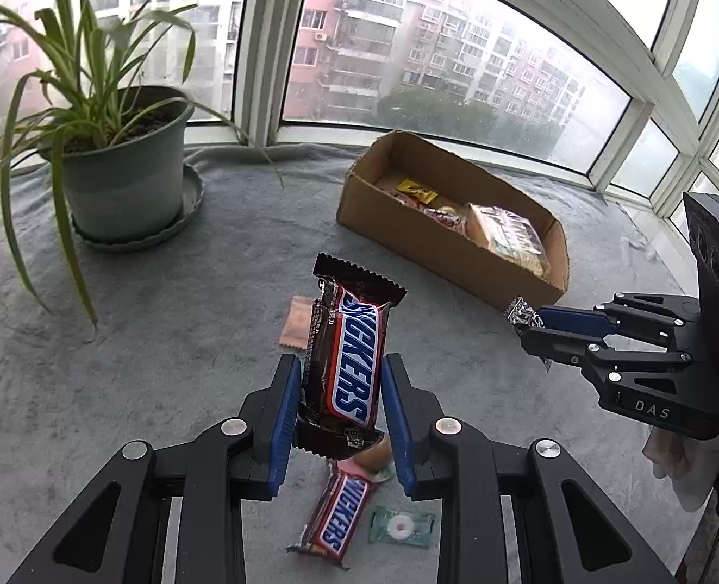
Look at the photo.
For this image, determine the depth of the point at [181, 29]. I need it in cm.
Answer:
26.6 cm
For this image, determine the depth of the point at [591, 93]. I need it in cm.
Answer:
51.6 cm
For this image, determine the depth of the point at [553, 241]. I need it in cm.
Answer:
38.1 cm
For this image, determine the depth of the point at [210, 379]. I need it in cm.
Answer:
21.6 cm
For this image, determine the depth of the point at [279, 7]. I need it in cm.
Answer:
24.8 cm
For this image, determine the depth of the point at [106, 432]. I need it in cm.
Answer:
16.5 cm
